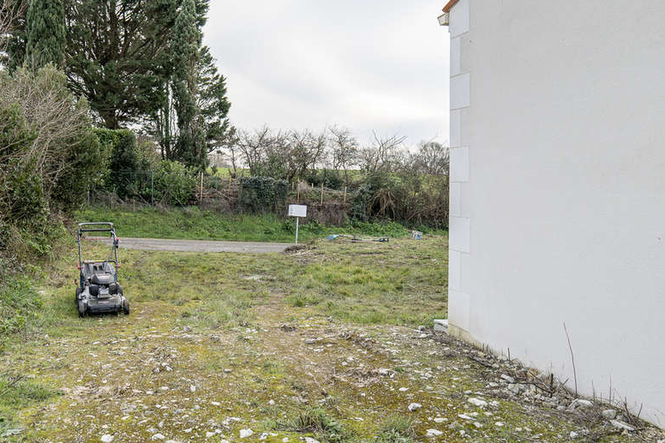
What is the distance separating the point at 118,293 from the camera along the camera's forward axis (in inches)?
230

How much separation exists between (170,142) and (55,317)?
545 inches

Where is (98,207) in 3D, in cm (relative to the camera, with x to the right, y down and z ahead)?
(-832, -49, 1517)

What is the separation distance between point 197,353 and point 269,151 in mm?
14382

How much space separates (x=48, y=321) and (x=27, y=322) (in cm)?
32

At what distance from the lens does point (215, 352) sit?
436 cm

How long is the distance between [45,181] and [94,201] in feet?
24.0

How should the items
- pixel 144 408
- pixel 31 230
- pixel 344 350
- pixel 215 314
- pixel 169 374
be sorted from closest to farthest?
pixel 144 408, pixel 169 374, pixel 344 350, pixel 215 314, pixel 31 230

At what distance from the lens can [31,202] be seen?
7012 mm

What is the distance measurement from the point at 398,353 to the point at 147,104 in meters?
17.3

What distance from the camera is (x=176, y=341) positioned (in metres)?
4.66

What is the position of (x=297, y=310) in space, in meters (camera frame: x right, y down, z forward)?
(-0.53, 1.24, 6.53)

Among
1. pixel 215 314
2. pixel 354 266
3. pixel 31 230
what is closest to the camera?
pixel 215 314

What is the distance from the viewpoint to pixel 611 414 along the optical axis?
326 cm

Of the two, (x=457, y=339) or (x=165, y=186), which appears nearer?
(x=457, y=339)

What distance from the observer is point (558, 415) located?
11.1ft

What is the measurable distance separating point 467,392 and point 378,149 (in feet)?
54.5

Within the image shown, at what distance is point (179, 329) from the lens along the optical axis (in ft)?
16.9

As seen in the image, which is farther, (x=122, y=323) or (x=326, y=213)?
(x=326, y=213)

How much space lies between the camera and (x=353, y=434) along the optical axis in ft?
9.76

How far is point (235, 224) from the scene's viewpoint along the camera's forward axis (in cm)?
1660

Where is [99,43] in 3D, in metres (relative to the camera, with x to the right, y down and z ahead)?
(-10.16, -7.77, 18.06)

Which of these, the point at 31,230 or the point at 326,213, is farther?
the point at 326,213
